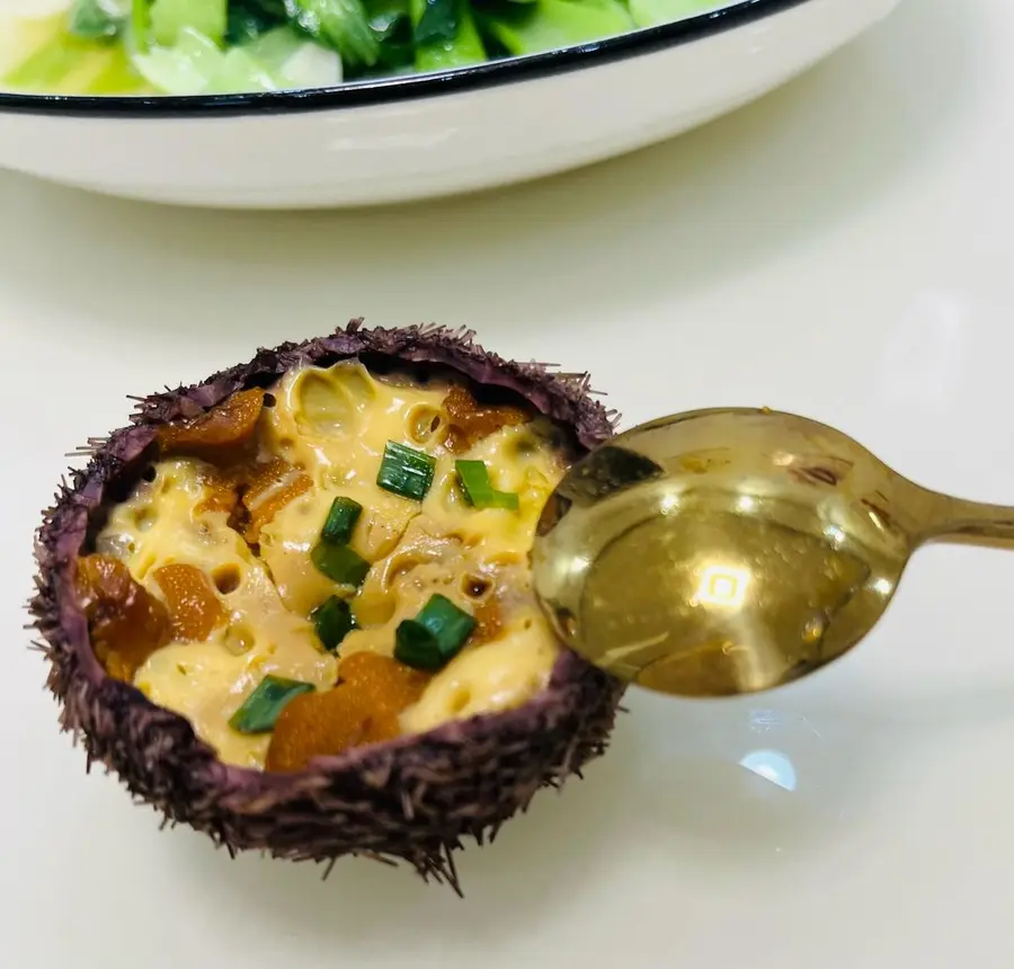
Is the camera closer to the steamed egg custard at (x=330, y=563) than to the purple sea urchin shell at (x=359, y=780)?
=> No
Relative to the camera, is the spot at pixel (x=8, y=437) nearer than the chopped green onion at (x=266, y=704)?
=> No
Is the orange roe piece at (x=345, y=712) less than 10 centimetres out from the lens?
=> No
